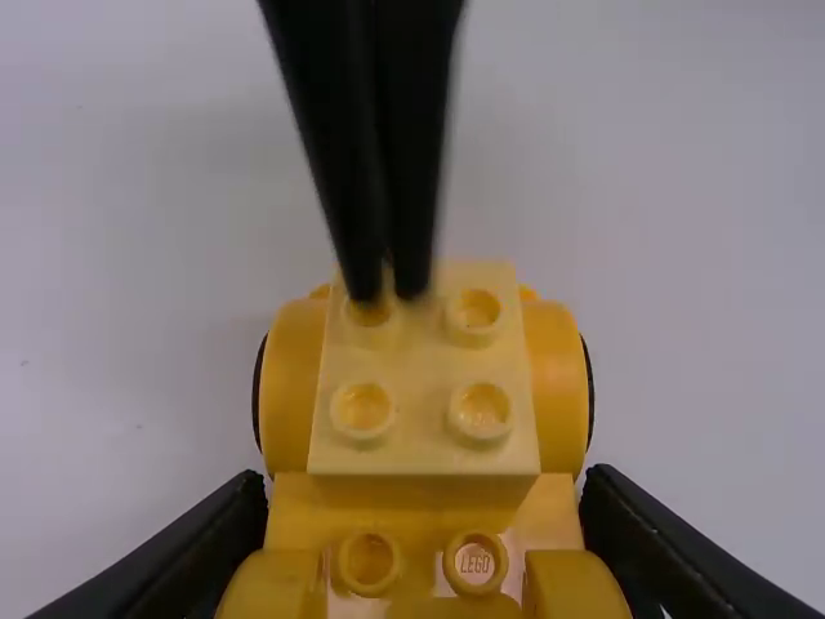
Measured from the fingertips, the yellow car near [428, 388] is 0.033 m away.
